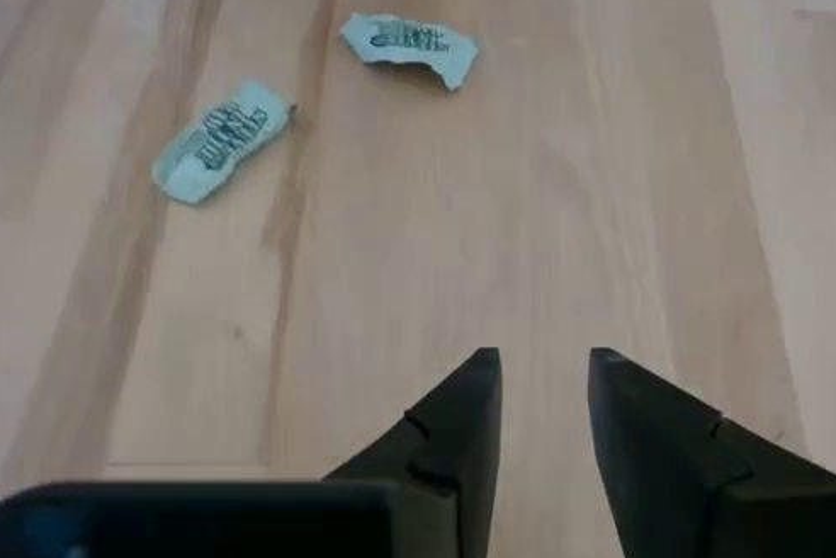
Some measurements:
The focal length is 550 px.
(1) At what distance from the camera does the pale green Stevia sachet at column 192, row 169 appear?
Solution: I'd say 19.8 cm.
(2) Determine the length of the pale green Stevia sachet at column 192, row 169.
Solution: Maybe 5.5 cm.
